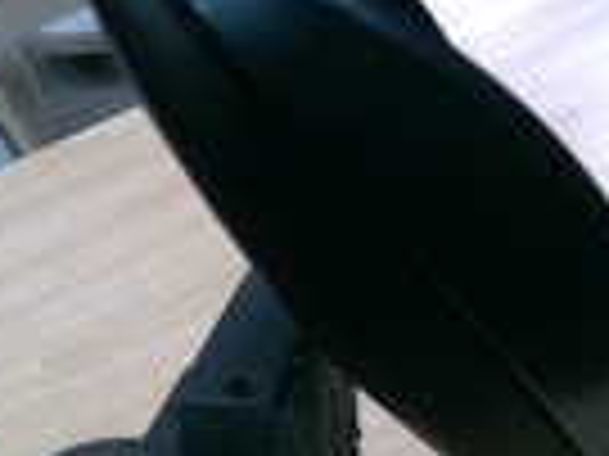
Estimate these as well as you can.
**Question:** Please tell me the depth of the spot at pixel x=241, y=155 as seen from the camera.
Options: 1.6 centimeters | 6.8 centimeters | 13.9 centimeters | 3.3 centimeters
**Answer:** 6.8 centimeters

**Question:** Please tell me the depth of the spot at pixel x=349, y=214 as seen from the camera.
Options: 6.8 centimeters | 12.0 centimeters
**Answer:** 6.8 centimeters

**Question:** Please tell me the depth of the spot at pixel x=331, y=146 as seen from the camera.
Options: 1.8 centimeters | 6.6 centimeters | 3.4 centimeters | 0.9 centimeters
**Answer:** 6.6 centimeters

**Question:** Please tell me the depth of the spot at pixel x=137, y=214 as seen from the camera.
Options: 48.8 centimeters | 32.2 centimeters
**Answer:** 48.8 centimeters

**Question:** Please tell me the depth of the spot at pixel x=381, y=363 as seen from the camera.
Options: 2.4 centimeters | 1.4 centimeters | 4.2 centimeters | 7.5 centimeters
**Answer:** 7.5 centimeters

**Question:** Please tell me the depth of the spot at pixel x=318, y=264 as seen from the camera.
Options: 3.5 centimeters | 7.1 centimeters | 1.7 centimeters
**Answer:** 7.1 centimeters

